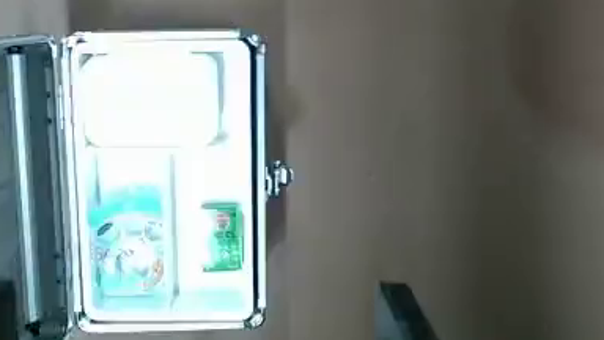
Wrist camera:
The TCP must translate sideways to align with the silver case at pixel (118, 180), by 97 millimetres left.
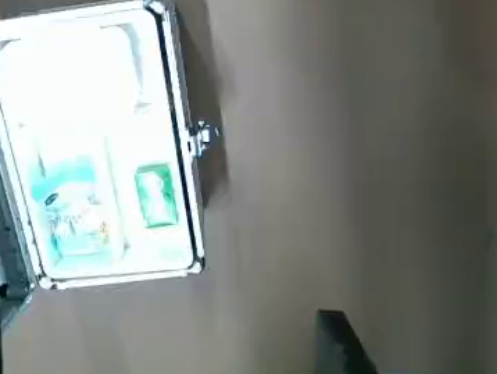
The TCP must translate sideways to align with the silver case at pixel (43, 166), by 135 millimetres left.
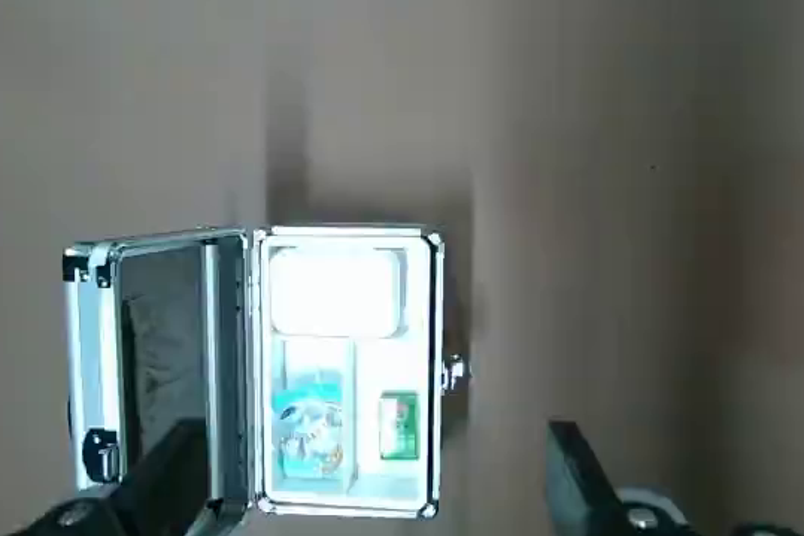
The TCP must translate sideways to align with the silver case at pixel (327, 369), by 74 millimetres left.
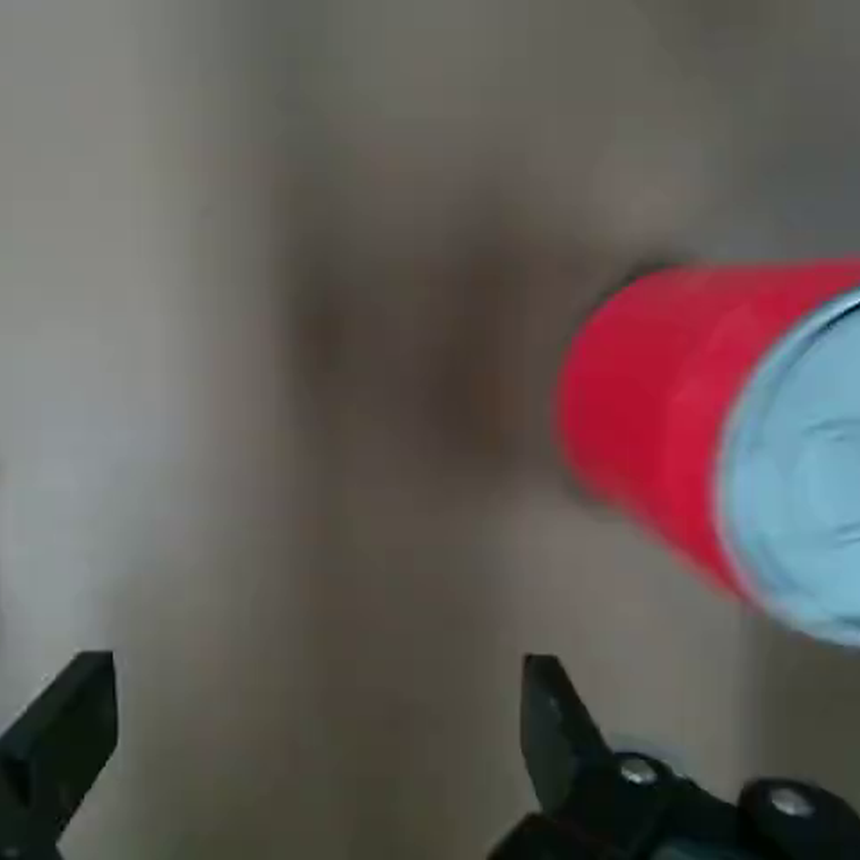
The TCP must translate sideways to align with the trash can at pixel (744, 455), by 173 millimetres right.
